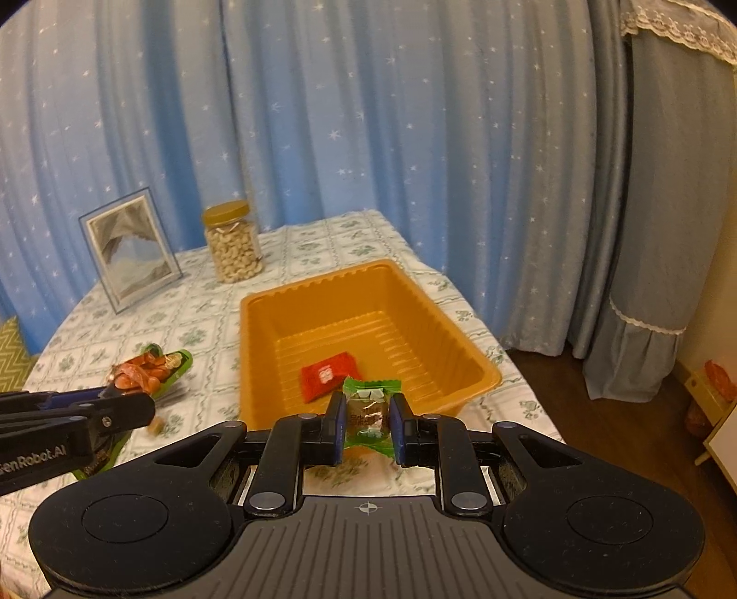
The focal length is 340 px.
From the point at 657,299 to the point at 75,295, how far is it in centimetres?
195.6

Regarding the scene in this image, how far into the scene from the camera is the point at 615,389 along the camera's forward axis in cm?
109.7

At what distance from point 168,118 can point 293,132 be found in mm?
360

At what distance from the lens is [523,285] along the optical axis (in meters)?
1.266

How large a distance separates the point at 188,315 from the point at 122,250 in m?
0.231

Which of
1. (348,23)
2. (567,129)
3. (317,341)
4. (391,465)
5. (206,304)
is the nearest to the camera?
(391,465)

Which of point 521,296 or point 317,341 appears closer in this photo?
point 317,341

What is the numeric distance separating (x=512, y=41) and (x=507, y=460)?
44.39 inches

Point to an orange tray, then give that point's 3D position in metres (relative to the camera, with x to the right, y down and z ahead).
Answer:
(465, 343), at (0.089, 0.022, 0.306)

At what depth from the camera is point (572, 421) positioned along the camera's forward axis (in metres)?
1.102

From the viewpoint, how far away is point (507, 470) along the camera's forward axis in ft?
0.237

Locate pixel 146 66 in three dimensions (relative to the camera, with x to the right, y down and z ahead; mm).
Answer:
(-576, -661, 576)

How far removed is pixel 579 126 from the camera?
2.767 ft

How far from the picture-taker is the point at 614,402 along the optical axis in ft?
3.685

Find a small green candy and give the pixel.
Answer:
(368, 408)

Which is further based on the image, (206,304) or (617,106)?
(617,106)

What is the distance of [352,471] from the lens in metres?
0.283

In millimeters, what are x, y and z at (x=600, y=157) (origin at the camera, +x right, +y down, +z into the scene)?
(804, -558, 895)

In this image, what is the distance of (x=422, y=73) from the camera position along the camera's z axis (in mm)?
767
